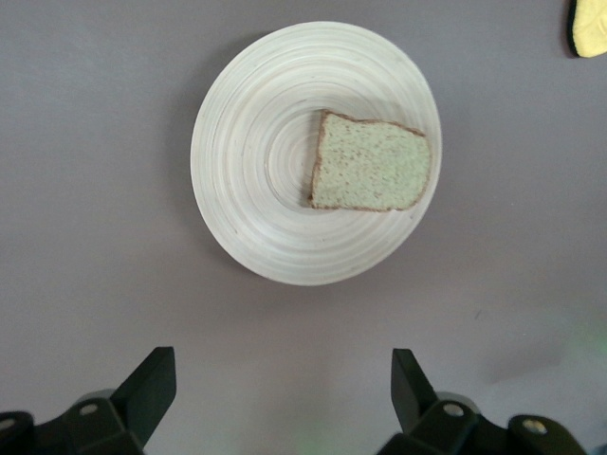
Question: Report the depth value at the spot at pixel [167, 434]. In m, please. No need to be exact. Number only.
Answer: 0.54

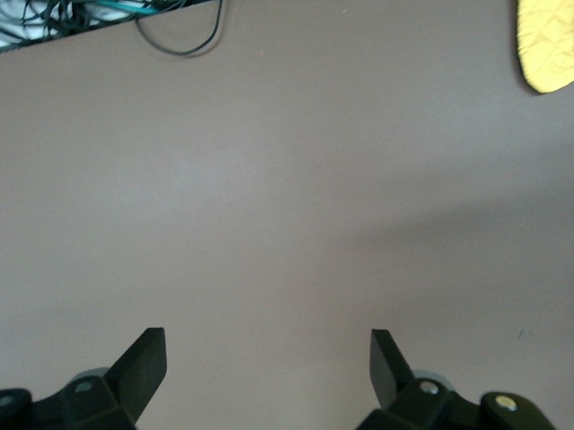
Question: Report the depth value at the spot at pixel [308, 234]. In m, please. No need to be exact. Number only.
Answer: 0.62

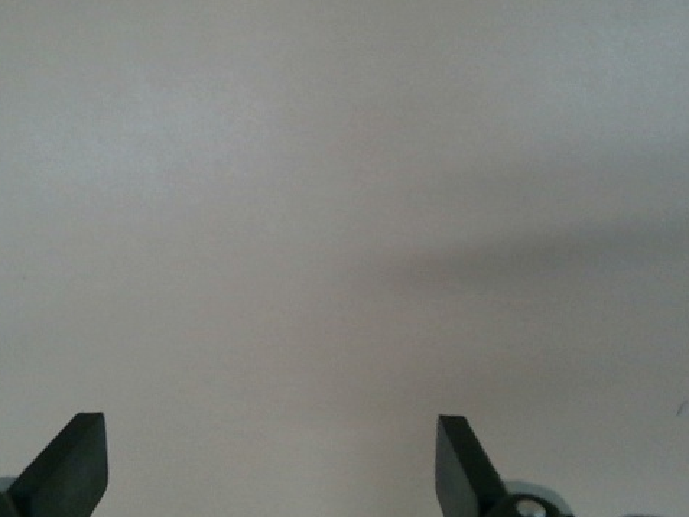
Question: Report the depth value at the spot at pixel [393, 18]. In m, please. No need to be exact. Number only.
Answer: 0.56

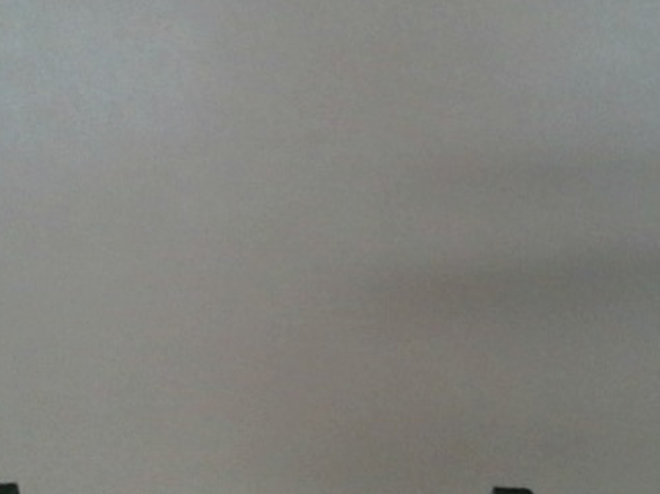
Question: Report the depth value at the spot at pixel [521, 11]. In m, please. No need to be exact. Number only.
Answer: 0.58

